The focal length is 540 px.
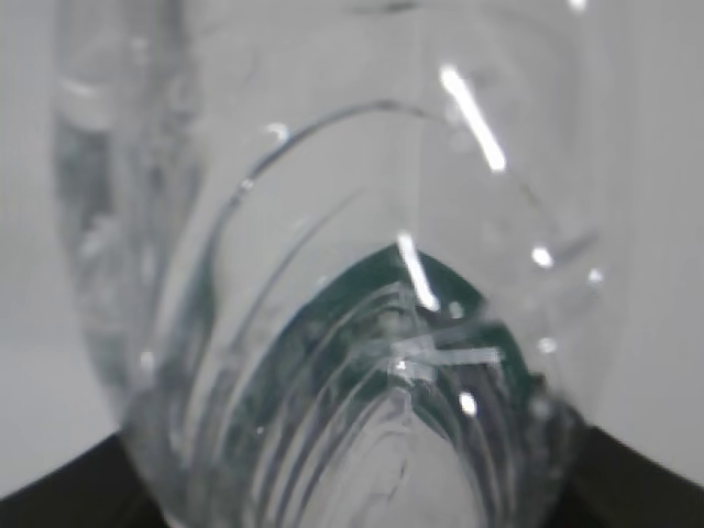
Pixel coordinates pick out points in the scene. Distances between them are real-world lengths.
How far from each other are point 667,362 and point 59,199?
0.333 metres

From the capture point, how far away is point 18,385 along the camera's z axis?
294 mm

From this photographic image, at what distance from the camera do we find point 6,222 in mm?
264

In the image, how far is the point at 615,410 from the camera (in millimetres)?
294

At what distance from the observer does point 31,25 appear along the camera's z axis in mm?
249

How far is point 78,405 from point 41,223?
124 millimetres

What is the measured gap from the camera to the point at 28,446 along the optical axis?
31.1 centimetres

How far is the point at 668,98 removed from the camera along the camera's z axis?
0.297 metres

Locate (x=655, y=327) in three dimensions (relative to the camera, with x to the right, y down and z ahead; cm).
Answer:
(16.0, 4.4, 29.1)

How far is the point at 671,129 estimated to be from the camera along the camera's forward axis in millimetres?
295

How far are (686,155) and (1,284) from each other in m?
0.362

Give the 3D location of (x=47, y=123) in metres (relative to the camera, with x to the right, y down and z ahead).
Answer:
(-0.152, -0.060, 0.270)

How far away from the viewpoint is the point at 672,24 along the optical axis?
0.984 ft

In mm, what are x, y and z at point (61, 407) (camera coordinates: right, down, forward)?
(-175, 97, 325)

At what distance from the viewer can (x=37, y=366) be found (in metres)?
0.303
